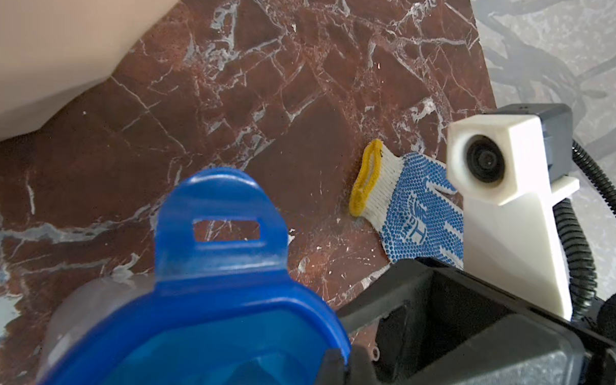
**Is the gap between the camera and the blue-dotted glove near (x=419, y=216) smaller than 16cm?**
no

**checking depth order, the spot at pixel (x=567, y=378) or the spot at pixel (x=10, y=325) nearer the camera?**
the spot at pixel (x=567, y=378)

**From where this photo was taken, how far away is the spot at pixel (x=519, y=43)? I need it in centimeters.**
about 51.0cm

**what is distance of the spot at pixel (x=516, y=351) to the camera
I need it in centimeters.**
about 10.9cm

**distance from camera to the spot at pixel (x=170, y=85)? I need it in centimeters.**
about 22.8cm

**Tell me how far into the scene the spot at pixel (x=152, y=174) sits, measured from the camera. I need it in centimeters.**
about 21.8cm

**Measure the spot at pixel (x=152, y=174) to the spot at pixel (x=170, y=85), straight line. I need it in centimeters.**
about 5.6cm

